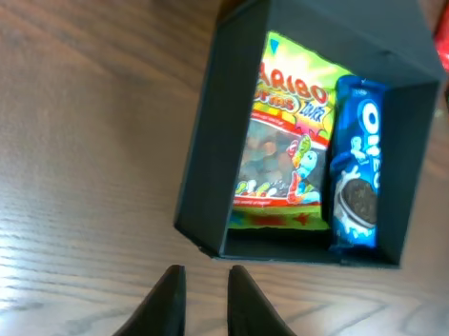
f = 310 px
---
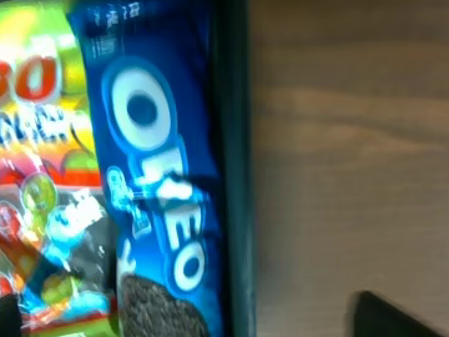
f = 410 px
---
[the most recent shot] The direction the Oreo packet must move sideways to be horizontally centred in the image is right.
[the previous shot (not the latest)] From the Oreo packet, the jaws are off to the left as seen in the photo.
